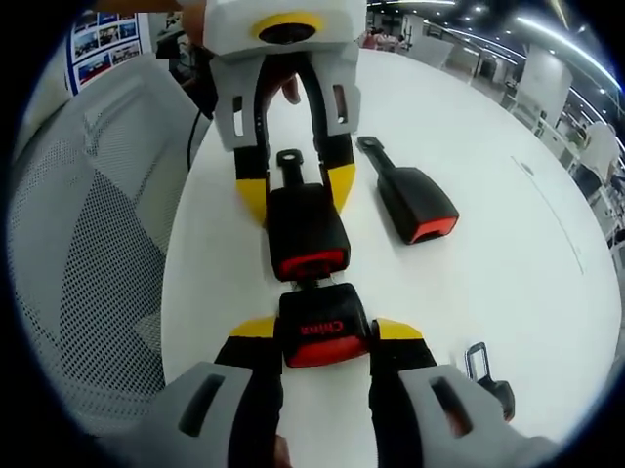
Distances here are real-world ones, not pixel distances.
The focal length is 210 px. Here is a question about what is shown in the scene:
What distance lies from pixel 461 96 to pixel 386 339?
0.837 m

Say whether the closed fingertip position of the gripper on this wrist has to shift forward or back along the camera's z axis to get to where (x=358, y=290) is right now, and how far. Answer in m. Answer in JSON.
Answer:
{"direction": "forward", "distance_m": 0.022}

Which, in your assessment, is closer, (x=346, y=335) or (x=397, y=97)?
(x=346, y=335)

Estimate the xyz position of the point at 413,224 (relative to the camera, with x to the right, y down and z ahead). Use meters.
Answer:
(0.073, -0.006, 0.150)

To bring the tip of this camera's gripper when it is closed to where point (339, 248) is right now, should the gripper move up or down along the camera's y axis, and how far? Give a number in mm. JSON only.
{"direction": "up", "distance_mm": 52}

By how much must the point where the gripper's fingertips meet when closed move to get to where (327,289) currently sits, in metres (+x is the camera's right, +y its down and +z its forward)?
(0.001, -0.027, 0.000)

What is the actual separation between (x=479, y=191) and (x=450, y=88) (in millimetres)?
641

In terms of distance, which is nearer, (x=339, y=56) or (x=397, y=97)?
(x=339, y=56)

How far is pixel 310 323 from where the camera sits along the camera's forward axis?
10.9cm

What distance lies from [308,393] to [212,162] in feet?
0.890

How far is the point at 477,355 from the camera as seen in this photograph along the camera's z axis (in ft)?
0.362

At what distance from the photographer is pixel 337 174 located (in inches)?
5.87

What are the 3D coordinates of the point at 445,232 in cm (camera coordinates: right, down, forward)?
(11.6, 0.0, 16.5)

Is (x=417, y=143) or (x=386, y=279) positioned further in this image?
(x=417, y=143)

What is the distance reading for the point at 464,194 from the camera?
21.7 centimetres

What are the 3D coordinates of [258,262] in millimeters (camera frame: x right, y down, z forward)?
(-48, 24, 158)

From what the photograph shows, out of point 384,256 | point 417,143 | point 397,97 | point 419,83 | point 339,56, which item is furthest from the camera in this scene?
point 419,83

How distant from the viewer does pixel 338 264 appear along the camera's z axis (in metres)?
0.139

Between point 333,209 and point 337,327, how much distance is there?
0.277ft

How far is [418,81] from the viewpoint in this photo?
0.512 metres

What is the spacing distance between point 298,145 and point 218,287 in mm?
198

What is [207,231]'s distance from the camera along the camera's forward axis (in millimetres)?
173

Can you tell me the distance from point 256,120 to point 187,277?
0.134m

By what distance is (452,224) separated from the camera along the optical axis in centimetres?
15.8

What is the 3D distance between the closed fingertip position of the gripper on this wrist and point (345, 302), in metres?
0.024

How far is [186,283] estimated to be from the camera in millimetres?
143

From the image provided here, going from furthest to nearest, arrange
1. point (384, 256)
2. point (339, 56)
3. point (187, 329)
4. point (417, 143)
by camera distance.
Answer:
point (417, 143), point (384, 256), point (187, 329), point (339, 56)
